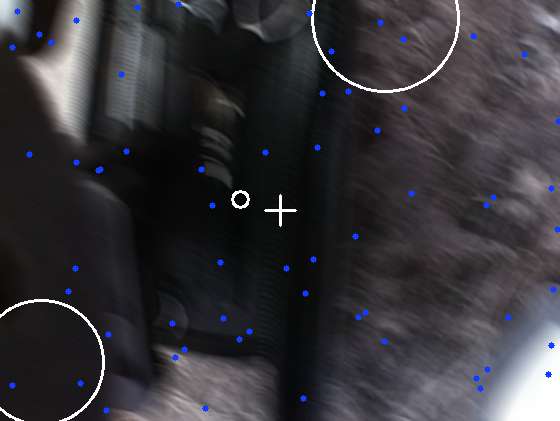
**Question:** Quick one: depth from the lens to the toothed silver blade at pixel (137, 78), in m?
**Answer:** Somewhere near 0.195 metres.

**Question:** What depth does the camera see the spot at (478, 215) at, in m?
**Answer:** Depth: 0.208 metres.

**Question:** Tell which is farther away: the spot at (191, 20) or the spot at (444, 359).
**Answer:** The farther one is the spot at (444, 359).

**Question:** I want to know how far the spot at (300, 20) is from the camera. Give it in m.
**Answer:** Roughly 0.184 metres from the viewpoint.

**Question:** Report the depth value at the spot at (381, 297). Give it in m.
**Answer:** I'd estimate 0.220 metres.

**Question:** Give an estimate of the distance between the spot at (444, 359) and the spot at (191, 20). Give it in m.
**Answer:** ~0.195 metres

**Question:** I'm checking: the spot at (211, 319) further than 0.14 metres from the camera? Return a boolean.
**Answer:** True

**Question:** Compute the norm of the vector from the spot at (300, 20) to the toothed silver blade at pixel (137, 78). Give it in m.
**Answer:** It comes to 0.071 metres.

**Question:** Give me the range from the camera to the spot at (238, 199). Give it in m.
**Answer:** The depth is 0.201 metres.

